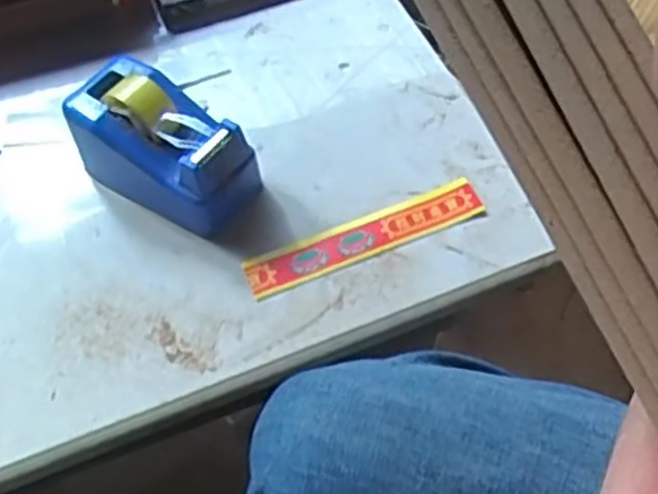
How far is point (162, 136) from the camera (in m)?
0.41
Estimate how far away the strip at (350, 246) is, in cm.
43.1
